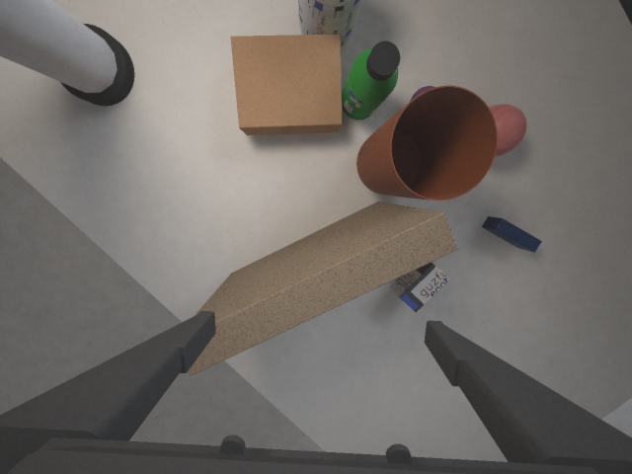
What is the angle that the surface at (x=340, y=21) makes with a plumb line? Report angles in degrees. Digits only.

0

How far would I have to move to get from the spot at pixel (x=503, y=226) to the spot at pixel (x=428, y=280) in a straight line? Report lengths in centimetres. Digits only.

13.6

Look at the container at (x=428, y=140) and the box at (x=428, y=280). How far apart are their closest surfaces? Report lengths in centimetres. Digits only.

10.8

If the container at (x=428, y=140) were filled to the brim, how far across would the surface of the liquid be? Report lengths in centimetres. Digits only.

9.5

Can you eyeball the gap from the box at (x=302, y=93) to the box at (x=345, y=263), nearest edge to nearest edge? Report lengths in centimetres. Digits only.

11.6

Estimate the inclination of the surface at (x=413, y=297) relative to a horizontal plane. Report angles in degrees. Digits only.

0

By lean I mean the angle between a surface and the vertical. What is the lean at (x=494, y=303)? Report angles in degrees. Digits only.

90

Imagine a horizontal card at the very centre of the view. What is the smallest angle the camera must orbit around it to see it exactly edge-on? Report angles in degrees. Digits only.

79

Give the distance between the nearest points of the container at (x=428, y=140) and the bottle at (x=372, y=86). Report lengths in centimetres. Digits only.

2.3

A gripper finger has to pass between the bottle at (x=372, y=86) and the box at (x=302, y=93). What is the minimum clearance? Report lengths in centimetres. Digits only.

0.5

